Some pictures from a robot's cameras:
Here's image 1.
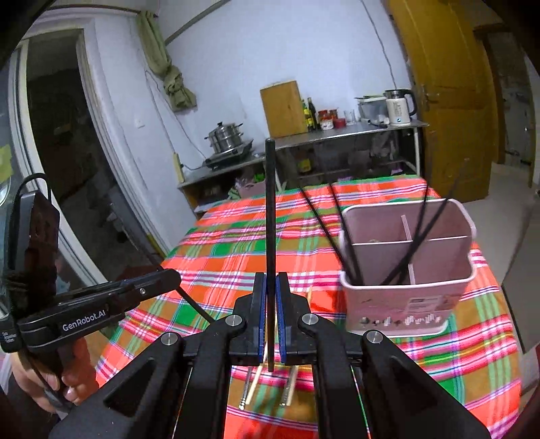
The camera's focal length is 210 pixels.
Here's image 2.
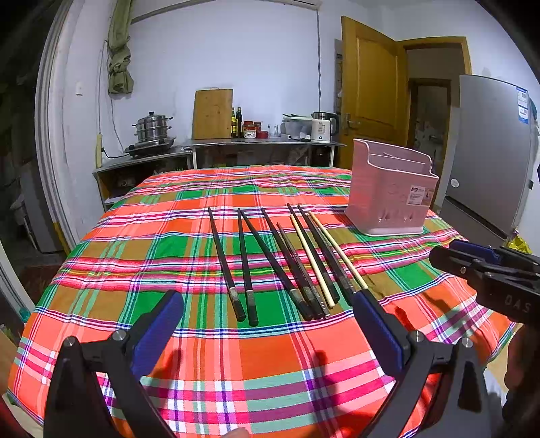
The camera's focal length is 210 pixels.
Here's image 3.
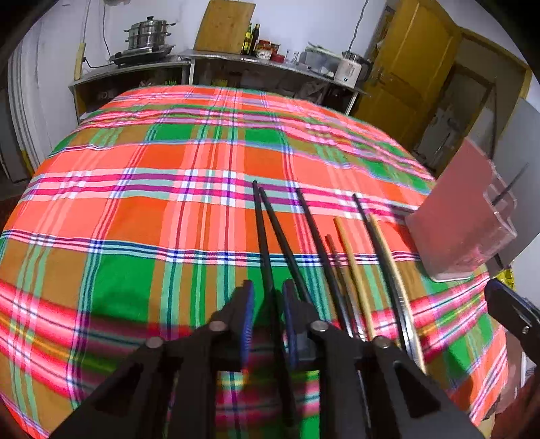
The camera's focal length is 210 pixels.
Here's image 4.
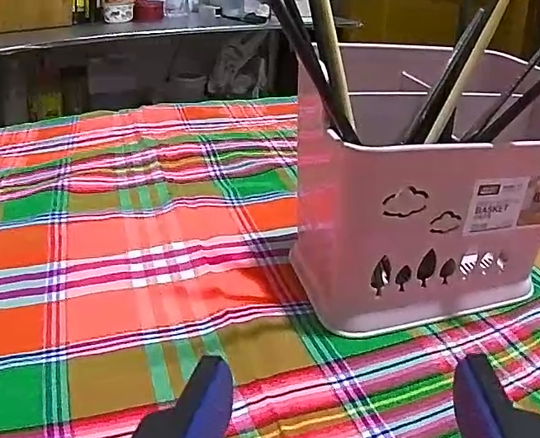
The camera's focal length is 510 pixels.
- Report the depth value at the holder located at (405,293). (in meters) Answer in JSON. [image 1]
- {"value_m": 0.154}
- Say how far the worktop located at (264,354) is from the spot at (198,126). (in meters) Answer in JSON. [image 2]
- {"value_m": 1.700}
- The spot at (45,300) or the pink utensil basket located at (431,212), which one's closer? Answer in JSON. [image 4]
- {"value": "pink utensil basket located at (431,212)"}
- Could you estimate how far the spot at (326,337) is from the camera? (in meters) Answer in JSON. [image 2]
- {"value_m": 0.153}
